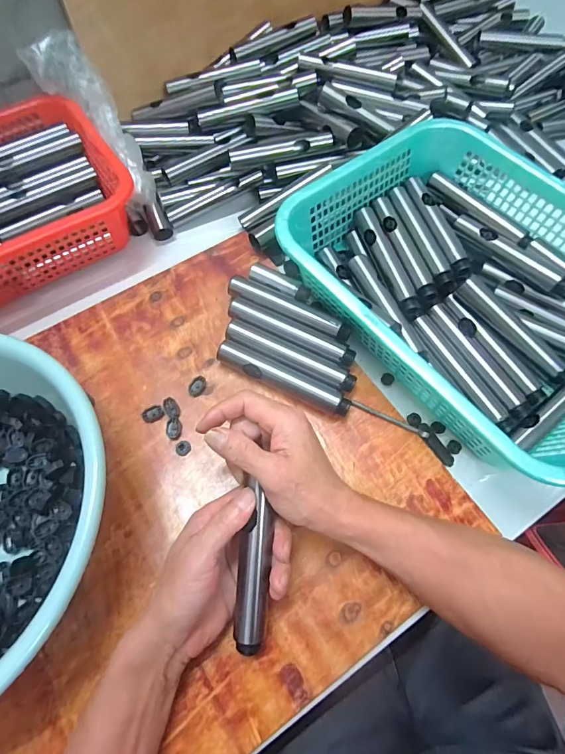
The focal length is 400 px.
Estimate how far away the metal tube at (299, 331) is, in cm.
45.1
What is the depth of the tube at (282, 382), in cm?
42.6
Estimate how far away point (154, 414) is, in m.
0.418
